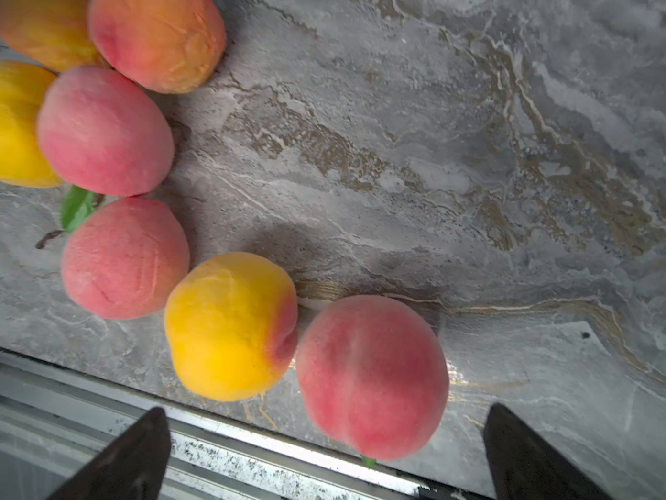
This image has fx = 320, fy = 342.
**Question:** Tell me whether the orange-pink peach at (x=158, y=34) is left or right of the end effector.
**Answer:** left

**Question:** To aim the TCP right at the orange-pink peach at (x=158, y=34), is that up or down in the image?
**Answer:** up

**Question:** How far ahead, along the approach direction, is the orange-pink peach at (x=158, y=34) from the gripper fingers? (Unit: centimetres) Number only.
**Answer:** 14.9

